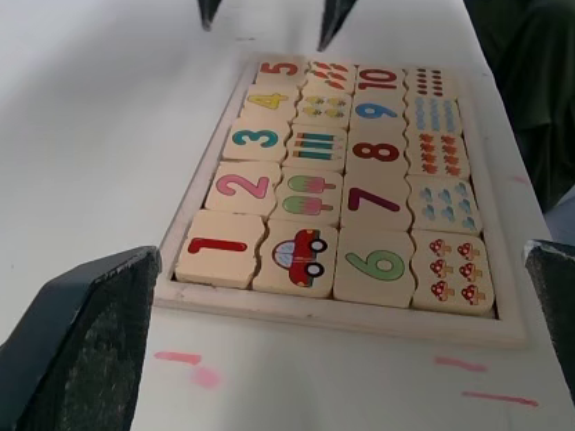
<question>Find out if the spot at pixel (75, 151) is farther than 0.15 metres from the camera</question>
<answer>yes</answer>
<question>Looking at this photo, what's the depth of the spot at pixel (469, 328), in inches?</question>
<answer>Roughly 7.1 inches from the viewpoint.</answer>
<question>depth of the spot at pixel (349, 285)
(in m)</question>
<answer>Roughly 0.191 metres from the viewpoint.</answer>
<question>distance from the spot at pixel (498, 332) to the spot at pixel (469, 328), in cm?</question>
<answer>Straight line: 1.0 centimetres.</answer>
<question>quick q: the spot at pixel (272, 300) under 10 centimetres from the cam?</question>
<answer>no</answer>
